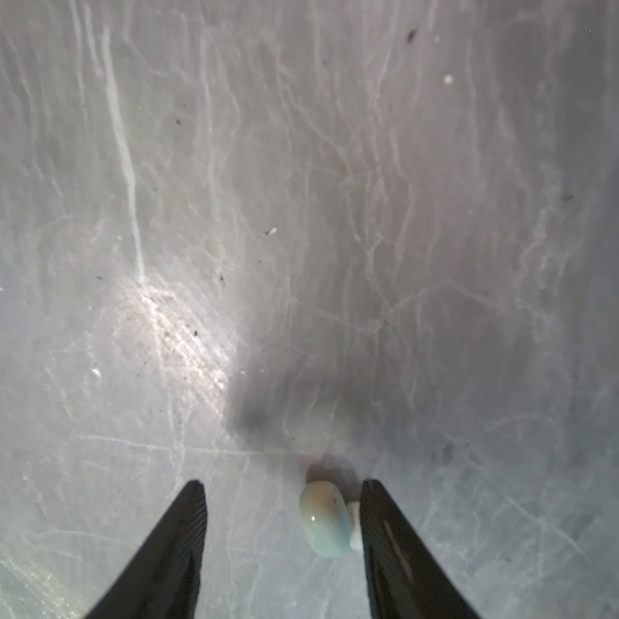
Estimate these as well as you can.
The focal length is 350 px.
Taken left-right from the claw, the mint earbud at (325, 522) is located fourteen millimetres to the right.
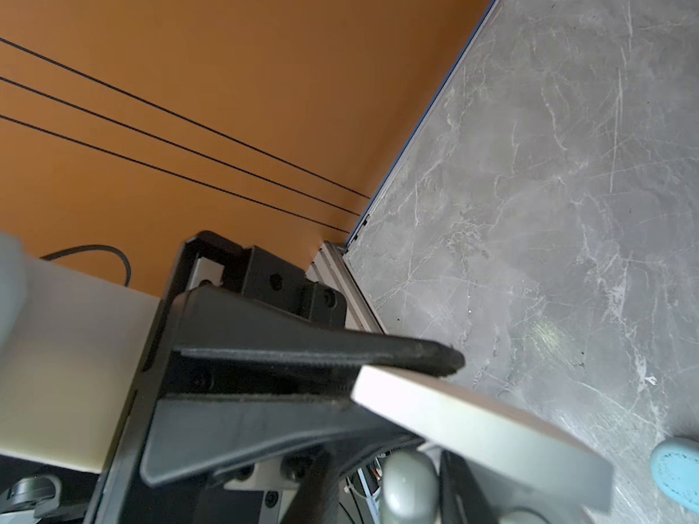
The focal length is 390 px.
Taken left-right from the claw, the white earbud at (410, 503) is located six millimetres to the right.
